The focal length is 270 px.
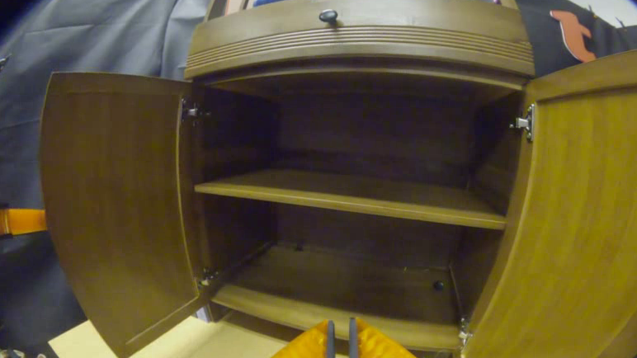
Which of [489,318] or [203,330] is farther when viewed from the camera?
[203,330]

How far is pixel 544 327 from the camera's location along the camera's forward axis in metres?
0.14

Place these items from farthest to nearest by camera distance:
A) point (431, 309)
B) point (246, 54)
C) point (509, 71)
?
1. point (431, 309)
2. point (246, 54)
3. point (509, 71)

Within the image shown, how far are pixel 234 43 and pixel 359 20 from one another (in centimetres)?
19.0

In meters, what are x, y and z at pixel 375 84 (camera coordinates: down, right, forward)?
(-0.181, 0.091, 0.406)

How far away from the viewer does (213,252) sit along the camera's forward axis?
494mm

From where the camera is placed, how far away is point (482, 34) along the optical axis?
241mm

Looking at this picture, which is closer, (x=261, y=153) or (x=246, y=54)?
(x=246, y=54)

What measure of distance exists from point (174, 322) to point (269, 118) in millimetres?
543

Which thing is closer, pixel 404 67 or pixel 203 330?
pixel 404 67

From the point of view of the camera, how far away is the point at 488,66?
24.5 cm

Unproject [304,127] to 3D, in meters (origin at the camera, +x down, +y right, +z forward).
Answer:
(-0.139, -0.035, 0.612)

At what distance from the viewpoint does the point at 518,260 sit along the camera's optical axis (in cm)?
24.3

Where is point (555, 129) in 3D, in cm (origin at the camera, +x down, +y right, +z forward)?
(-7.3, 24.3, 18.7)

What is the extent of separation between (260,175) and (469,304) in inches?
19.98

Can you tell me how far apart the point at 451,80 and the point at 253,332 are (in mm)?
672

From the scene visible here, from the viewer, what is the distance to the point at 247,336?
1.581 ft

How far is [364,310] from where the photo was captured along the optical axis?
48.1 centimetres

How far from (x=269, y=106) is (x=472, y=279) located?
61.3 centimetres

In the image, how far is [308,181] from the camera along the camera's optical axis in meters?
0.49

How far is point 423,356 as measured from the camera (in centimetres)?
38.6

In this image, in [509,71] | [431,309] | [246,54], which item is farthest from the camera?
[431,309]

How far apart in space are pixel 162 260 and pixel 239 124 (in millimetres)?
328
